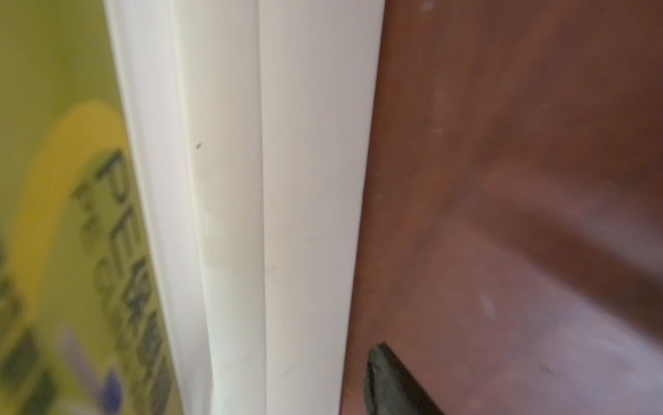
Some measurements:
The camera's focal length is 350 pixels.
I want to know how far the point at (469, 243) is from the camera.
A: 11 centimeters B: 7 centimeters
A: 11 centimeters
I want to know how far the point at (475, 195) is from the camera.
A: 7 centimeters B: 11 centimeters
B: 11 centimeters
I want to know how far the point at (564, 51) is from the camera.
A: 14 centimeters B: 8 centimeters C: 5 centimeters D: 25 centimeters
B: 8 centimeters
